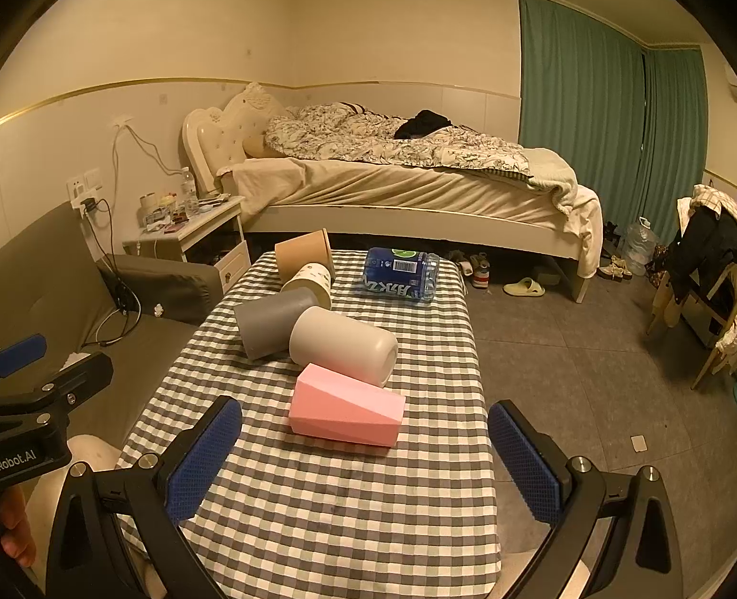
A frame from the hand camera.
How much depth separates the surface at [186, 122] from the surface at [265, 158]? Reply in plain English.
The surface at [265, 158] sits deeper in the scene than the surface at [186, 122], by 0.33 meters.
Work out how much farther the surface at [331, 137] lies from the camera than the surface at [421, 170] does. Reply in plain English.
Relative to the camera, the surface at [331, 137] is deeper than the surface at [421, 170] by 0.33 meters.
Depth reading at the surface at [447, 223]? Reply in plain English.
The distance between the lens and the surface at [447, 223] is 1.27 meters.
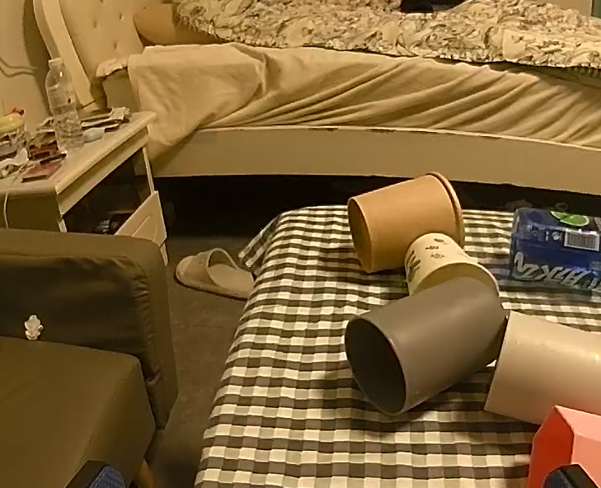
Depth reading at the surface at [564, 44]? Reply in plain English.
The distance between the lens and the surface at [564, 44] is 1.15 meters.
